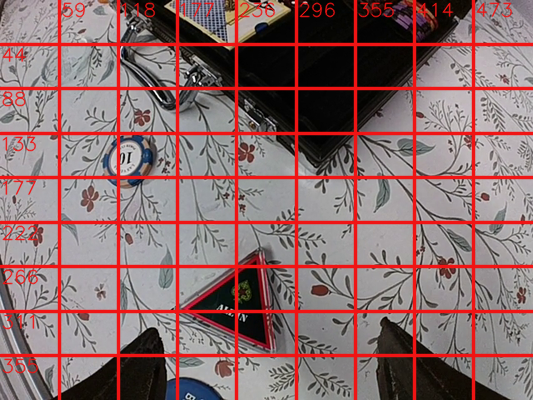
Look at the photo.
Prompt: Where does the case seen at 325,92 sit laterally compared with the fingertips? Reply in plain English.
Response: 3.7 cm to the right or so.

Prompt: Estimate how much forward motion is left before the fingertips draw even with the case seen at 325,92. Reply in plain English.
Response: 12.6 cm ahead.

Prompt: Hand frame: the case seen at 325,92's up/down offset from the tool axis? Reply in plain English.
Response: That's 7.5 cm up, gripper frame.

